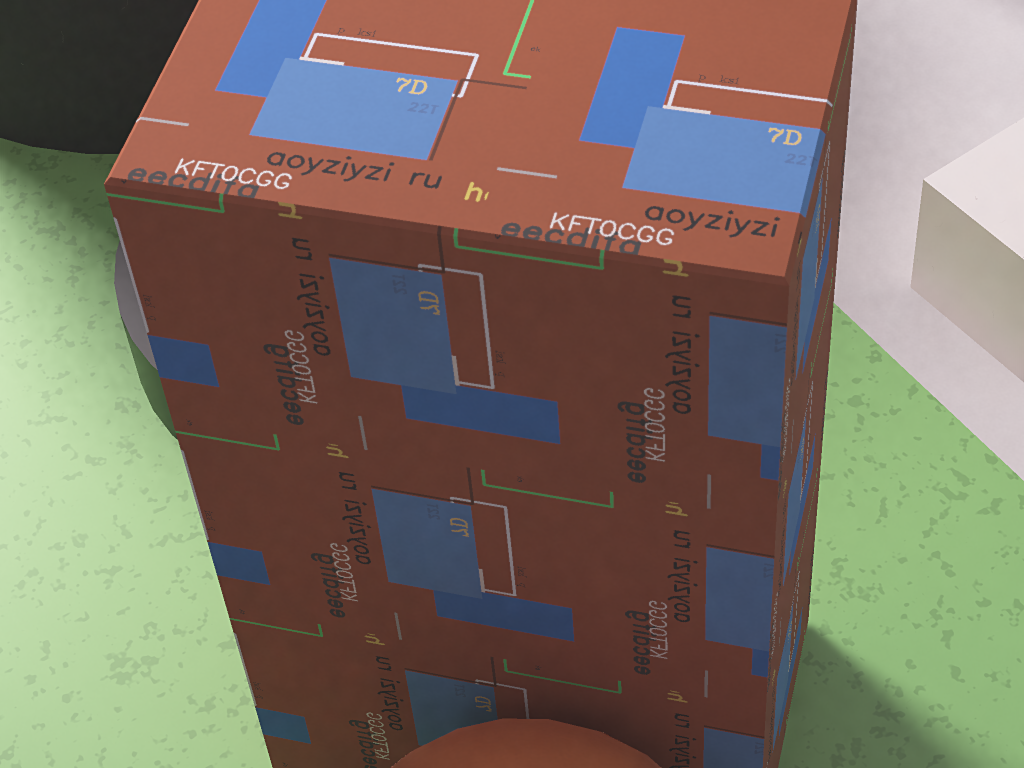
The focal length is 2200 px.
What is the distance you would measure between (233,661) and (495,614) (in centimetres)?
10.0

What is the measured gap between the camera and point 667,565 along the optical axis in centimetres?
33.8

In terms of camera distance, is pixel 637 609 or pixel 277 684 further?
pixel 277 684

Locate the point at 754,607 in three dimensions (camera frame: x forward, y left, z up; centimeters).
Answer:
(34.0, -3.8, -3.5)

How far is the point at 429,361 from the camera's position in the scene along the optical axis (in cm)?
31.3

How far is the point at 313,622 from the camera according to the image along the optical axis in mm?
378

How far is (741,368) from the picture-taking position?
29.7cm

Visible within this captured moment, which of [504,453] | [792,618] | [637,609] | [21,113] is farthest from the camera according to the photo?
[21,113]

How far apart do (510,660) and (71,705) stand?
11.3 cm

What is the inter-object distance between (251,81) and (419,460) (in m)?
0.06

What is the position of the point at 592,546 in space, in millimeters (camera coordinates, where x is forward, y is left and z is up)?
(339, -12, -25)

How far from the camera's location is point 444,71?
311 millimetres

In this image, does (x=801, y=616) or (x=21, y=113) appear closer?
(x=801, y=616)

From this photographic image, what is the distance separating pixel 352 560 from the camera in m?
0.36

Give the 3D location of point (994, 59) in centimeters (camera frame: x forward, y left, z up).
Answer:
(54.3, -11.9, 8.0)

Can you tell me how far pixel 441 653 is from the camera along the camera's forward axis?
37.5 cm

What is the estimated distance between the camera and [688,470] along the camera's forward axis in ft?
1.04

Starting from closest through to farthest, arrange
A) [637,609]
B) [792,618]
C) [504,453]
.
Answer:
[504,453], [637,609], [792,618]

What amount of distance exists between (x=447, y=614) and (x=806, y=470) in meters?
0.07

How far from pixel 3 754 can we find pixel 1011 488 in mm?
213

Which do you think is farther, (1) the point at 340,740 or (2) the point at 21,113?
(2) the point at 21,113

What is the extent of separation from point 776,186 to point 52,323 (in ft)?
0.84

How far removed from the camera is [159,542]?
0.46 m
